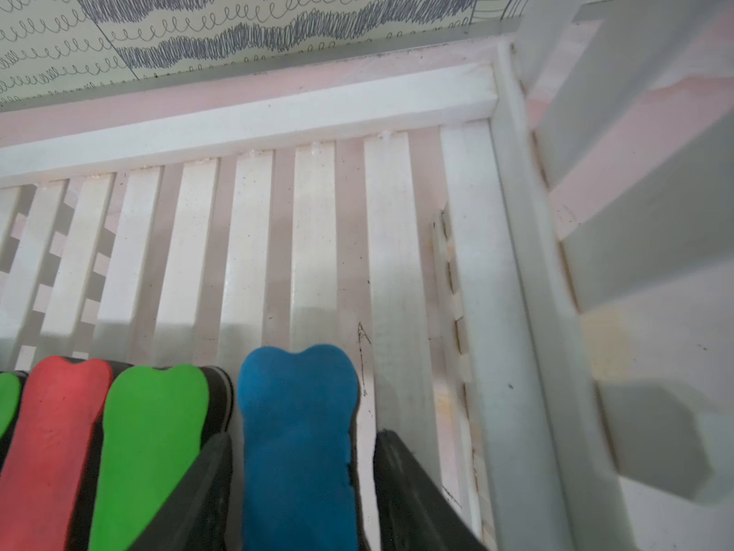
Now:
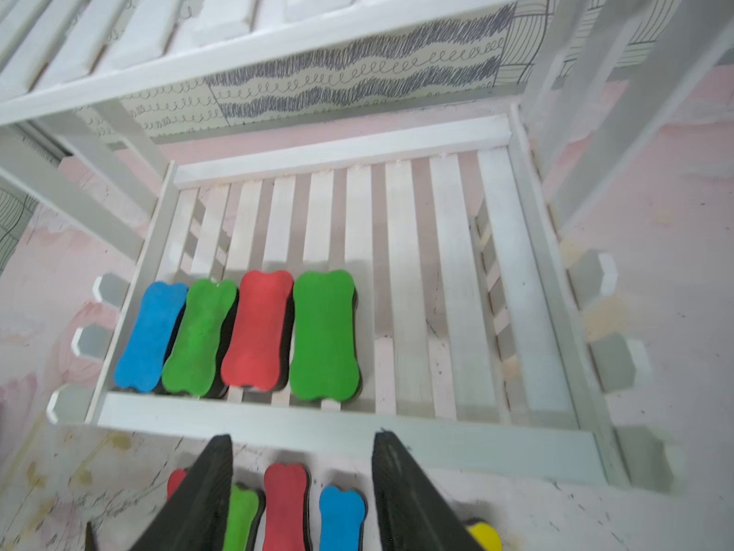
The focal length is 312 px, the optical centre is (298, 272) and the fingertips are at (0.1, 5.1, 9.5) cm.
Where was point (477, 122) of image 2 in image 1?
[442, 75]
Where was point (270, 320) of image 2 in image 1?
[60, 466]
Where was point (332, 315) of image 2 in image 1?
[164, 459]
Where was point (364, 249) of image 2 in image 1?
[251, 305]
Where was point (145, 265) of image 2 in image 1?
out of view
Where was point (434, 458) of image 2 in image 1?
out of view
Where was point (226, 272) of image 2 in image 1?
[39, 339]
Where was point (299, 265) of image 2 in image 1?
[148, 333]
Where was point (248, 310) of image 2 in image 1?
[28, 441]
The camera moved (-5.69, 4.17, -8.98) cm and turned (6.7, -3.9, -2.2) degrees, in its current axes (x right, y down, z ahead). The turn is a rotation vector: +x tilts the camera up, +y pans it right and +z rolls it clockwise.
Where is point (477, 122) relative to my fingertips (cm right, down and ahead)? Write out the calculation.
Match in image 1: (442, 75)
Lens distortion: small
Without the rotation = (442, 75) rotated by (-6.7, 3.9, 2.2) degrees = (465, 123)
Disparity in x = 465 - 477 = -12 px
Pixels from centre = 465 - 298 = 167 px
Depth = (focal length * move right - pixels from centre * move ahead) / disparity = (312 * (-5.69) - 167 * (-8.98)) / (-12) = (-1775.28 - (-1499.66)) / (-12) = -275.62 / (-12) = 23.0 cm
Right of the camera: about 13.2 cm
Down from the camera: about -10.3 cm
From the fingertips = (right, down, depth) - fingertips = (13.2, -10.3, 23.0) - (0.1, 5.1, 9.5) = (13.1, -15.4, 13.5) cm
Between the fingers? no
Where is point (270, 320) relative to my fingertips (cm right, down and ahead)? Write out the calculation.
Match in image 1: (60, 466)
Lens distortion: small
Without the rotation = (60, 466) rotated by (-6.7, 3.9, 2.2) degrees = (67, 499)
Disparity in x = 67 - 270 = -203 px
Pixels from centre = 67 - 298 = -231 px
Depth = (focal length * move right - pixels from centre * move ahead) / disparity = (312 * (-5.69) - (-231) * (-8.98)) / (-203) = (-1775.28 - 2074.38) / (-203) = -3849.66 / (-203) = 19.0 cm
Right of the camera = (x - centre x) * depth / focal length = (270 - 298) * 19.0 / 312 = -1.7 cm
Down from the camera = (y - centre y) * depth / focal length = (320 - 272) * 19.0 / 312 = 2.9 cm
From the fingertips = (right, down, depth) - fingertips = (-1.7, 2.9, 19.0) - (0.1, 5.1, 9.5) = (-1.8, -2.2, 9.5) cm
Between the fingers? no
